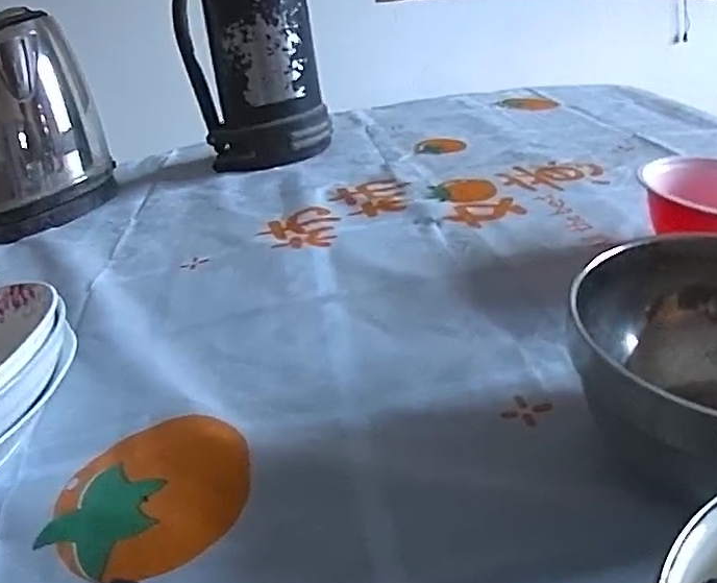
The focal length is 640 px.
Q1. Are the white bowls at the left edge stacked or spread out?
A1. The white bowls are stacked together.

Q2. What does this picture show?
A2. It shows a table covered with an orange-fruit-patterned cloth, holding a silver kettle, a dark jug, stacked white bowls, a red bowl and a metal bowl.

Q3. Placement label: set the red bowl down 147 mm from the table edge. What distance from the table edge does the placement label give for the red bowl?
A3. 147 mm

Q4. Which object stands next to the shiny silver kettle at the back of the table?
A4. A dark, worn jug with a handle stands next to the kettle.

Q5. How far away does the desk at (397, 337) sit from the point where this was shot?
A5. Around 31.3cm

